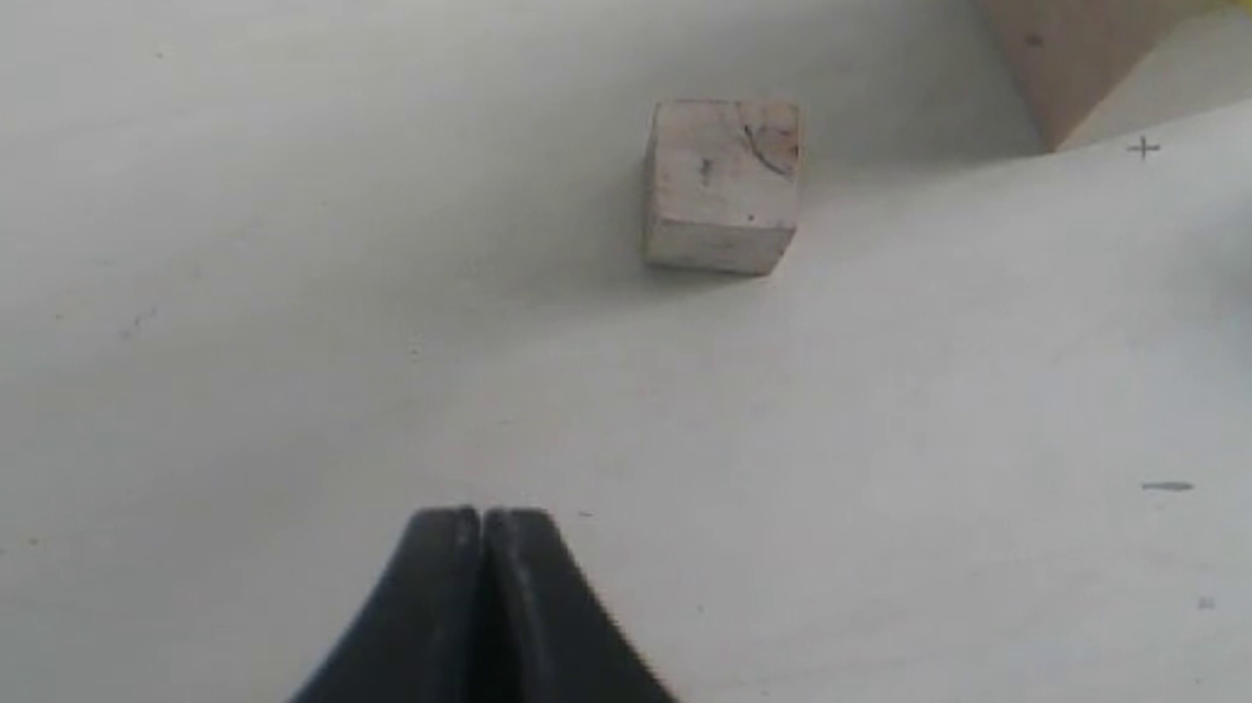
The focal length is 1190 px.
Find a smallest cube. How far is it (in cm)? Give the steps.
Location: (721, 199)
Endpoints: (718, 271), (726, 104)
Size in pixels = √((726 - 718)² + (271 - 104)²) = 167 px
Physical size ≈ 5.0 cm
Distance from the camera = focal length · physical size / size in pixels = 1190 · 5.0 / 167 = 35.6 cm
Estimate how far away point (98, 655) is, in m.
0.340
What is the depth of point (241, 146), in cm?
39.3
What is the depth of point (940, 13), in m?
0.396
